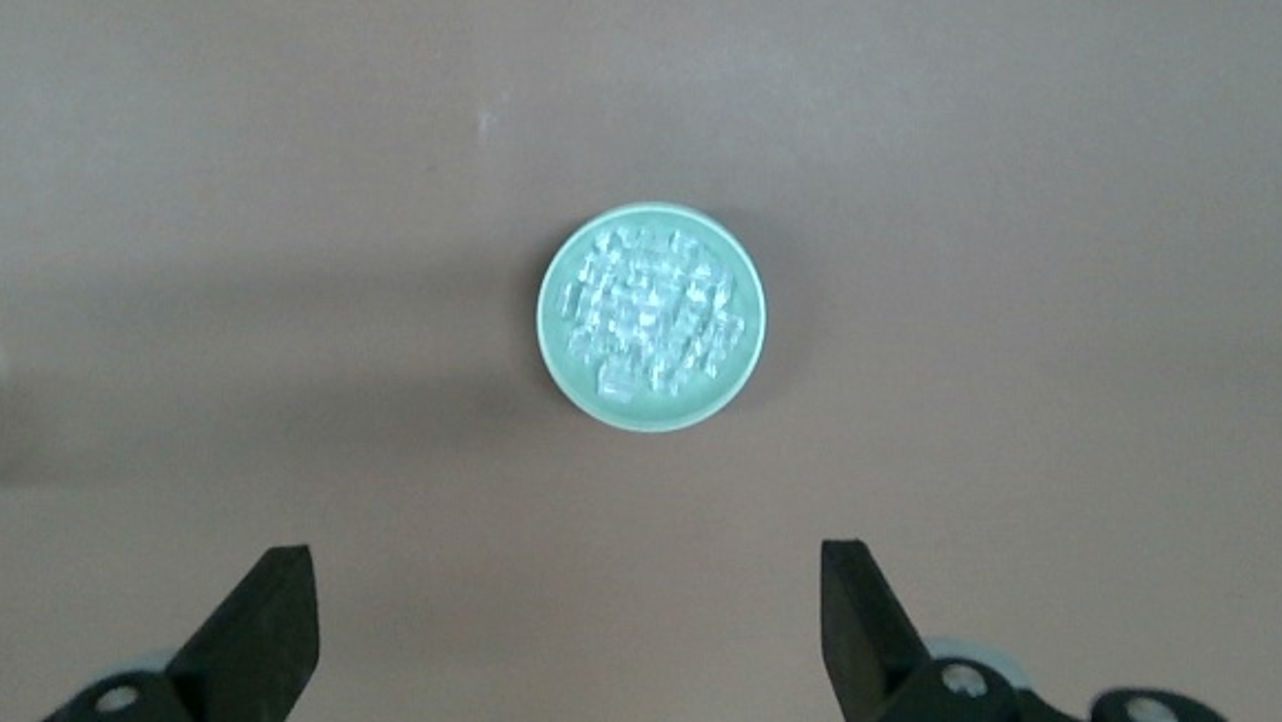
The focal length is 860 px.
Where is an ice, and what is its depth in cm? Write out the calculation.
Position in the image: (647, 306)
Opposite edges: (571, 326), (734, 293)
Apparent size = sqrt((734 - 571)**2 + (326 - 293)**2) = 166 px
True size ~ 10.3 cm
Depth = focal length * true size / apparent size = 860 * 10.3 / 166 = 53.4 cm
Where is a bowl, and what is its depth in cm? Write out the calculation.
Position in the image: (559, 351)
Opposite edges: (536, 318), (767, 318)
Apparent size = 767 - 536 = 231 px
True size ~ 13.7 cm
Depth = focal length * true size / apparent size = 860 * 13.7 / 231 = 51.0 cm
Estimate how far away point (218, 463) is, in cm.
56.7
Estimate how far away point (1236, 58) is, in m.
0.540
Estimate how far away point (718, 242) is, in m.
0.516
